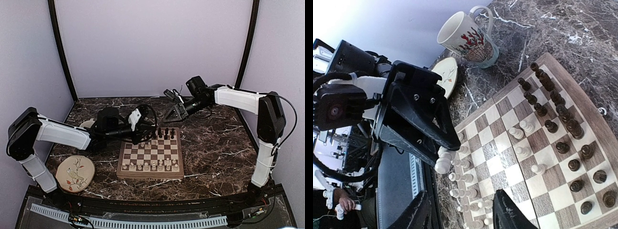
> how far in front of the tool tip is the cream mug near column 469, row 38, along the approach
Still 30.0 centimeters.
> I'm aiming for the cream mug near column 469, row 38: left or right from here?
Confirmed: right.
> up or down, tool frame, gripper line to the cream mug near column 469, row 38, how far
Should be 9.5 centimeters up.
